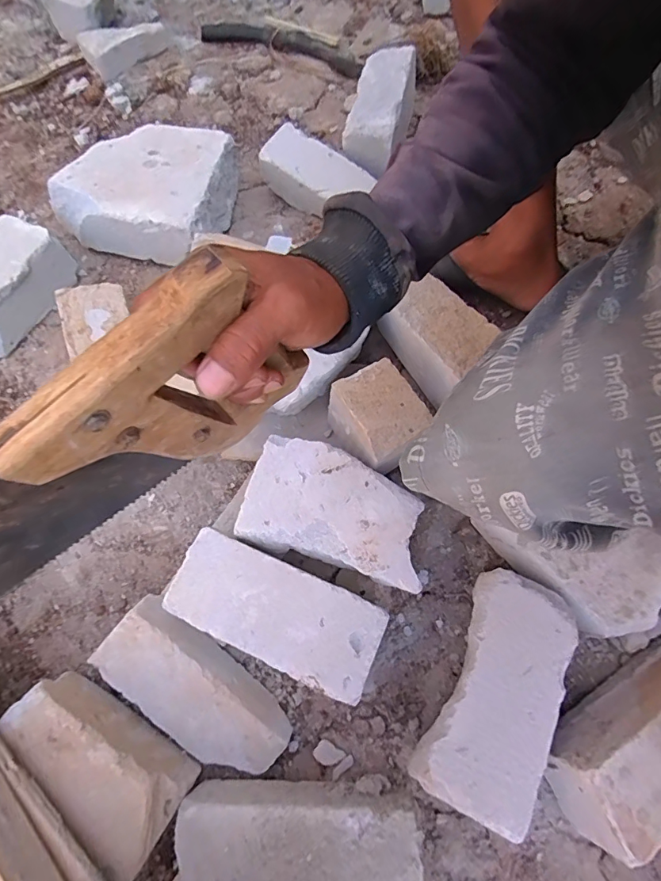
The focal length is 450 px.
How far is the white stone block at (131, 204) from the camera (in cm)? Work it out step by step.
Opposite edges: (48, 192), (237, 192)
Real size ≈ 27.7 cm
Apparent size = 237 - 48 = 189 px
Distance = focal length · real size / apparent size = 450 · 27.7 / 189 = 66.0 cm
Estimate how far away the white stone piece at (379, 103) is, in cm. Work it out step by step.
Opposite edges: (412, 45), (372, 175)
Real size ≈ 20.7 cm
Apparent size = √((412 - 372)² + (175 - 45)²) = 136 px
Distance = focal length · real size / apparent size = 450 · 20.7 / 136 = 68.5 cm
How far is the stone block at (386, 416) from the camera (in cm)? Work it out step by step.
Opposite edges: (333, 383), (396, 466)
Real size ≈ 11.7 cm
Apparent size = √((396 - 333)² + (466 - 383)²) = 104 px
Distance = focal length · real size / apparent size = 450 · 11.7 / 104 = 50.6 cm
